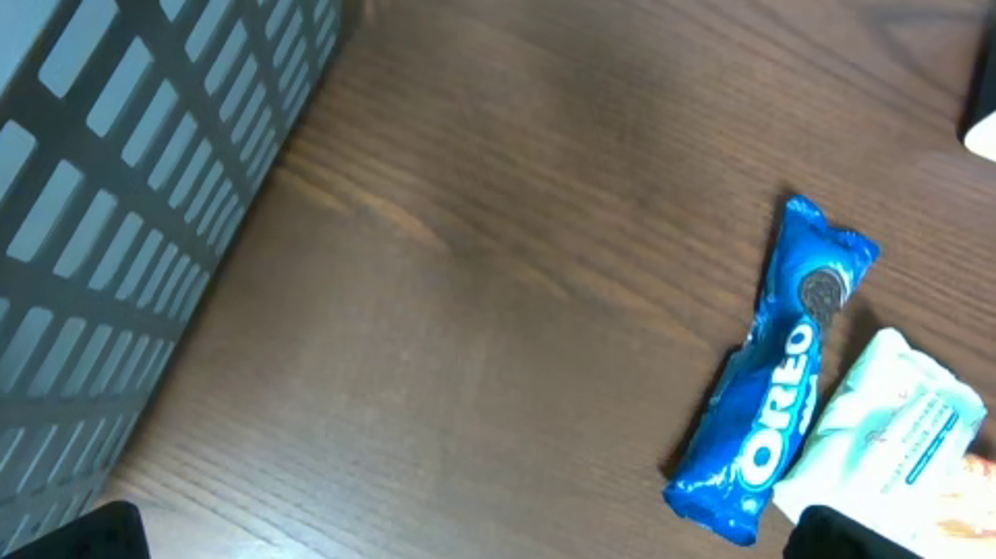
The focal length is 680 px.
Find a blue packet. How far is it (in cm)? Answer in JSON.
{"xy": [754, 425], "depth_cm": 34.1}
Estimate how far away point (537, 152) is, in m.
0.398
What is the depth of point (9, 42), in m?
0.130
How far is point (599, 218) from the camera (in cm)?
39.5
